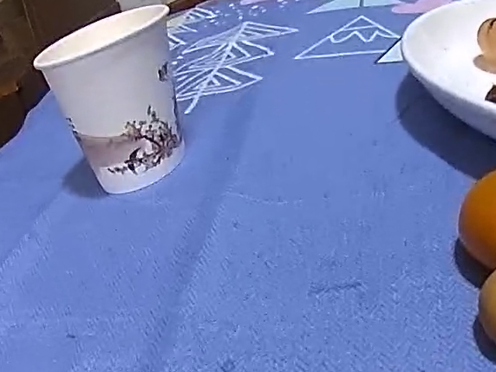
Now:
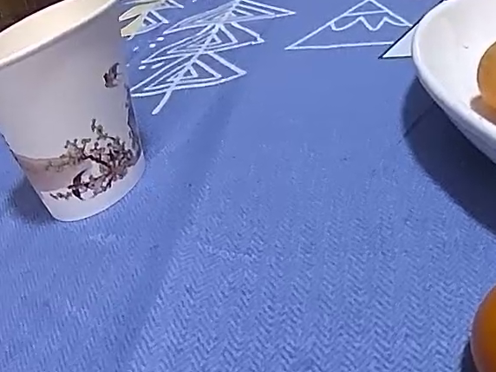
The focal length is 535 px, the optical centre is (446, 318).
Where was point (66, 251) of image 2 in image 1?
[123, 213]
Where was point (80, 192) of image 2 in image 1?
[134, 166]
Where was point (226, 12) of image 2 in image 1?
[236, 33]
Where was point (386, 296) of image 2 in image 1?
[390, 220]
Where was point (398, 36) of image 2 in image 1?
[389, 46]
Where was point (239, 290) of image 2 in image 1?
[275, 223]
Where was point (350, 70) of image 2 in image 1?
[351, 73]
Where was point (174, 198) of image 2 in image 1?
[215, 169]
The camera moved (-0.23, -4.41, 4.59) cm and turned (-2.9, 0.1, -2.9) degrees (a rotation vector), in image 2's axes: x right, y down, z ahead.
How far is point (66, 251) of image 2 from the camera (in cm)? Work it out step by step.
In image 1: (123, 213)
Lens distortion: too large to triangulate
Depth ≈ 17.2 cm
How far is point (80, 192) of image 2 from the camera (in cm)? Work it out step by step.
In image 1: (134, 166)
Lens distortion: too large to triangulate
Depth ≈ 17.8 cm
